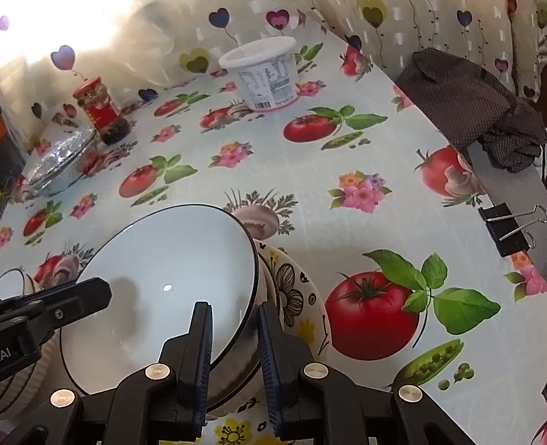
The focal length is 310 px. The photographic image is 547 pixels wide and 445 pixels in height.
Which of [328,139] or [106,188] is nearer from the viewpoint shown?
[328,139]

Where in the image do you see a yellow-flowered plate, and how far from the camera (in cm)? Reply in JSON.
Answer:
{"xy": [297, 292], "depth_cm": 18.0}

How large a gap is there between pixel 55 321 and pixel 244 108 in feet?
1.406

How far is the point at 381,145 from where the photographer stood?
0.321 meters

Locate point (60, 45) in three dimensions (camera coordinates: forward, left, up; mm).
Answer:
(493, 461, 410)

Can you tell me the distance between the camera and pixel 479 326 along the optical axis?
0.562 feet

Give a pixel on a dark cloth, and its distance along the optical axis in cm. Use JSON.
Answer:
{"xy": [479, 104], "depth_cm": 50.0}

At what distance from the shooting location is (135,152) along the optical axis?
482 mm

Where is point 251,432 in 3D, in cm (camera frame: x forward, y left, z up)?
(15.7, 0.9, -12.6)

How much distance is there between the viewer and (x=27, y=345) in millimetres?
87

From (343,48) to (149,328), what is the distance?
48.9 centimetres

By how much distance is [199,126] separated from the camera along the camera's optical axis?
1.558ft

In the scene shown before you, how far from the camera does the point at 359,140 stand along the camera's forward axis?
33.8 cm

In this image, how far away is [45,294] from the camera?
0.132 metres

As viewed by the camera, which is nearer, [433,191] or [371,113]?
[433,191]

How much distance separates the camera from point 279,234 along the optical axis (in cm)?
27.7

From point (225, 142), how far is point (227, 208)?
134mm

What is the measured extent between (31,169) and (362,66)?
70.5cm

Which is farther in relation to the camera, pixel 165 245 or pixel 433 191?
pixel 433 191

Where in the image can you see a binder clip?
(509, 226)
